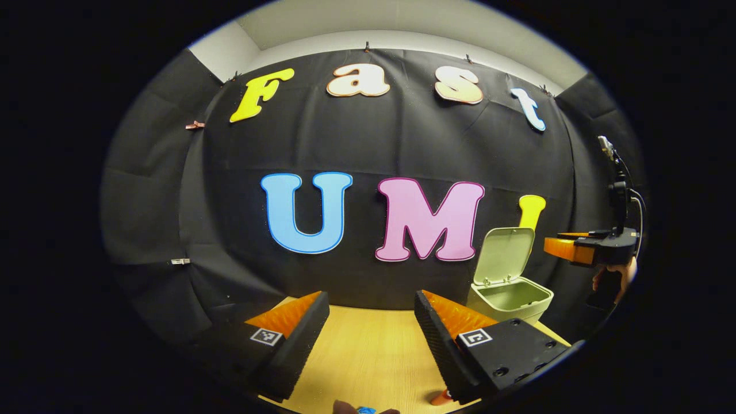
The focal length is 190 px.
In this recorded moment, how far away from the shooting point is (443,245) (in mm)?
566

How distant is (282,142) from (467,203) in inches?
25.84

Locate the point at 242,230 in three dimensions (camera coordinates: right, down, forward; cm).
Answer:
(-50.3, 8.1, 59.9)

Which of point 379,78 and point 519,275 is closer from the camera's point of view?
point 519,275

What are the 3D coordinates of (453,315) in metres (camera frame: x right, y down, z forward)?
(0.051, 0.071, 0.087)

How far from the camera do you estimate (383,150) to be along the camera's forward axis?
53.2cm

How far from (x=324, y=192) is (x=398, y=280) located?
17.16 inches

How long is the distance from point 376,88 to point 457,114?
0.986 ft

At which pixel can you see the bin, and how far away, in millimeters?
[509, 299], 415 millimeters

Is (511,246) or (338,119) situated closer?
(511,246)

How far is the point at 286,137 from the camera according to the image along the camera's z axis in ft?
1.757

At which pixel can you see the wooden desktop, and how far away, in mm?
[368, 351], 429 mm

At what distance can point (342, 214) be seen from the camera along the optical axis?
22.39 inches

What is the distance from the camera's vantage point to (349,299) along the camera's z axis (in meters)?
0.675

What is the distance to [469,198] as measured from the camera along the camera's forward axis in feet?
1.724

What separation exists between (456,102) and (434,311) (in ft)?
2.313

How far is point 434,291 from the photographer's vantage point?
62.7 cm

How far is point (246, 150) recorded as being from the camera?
1.774 feet
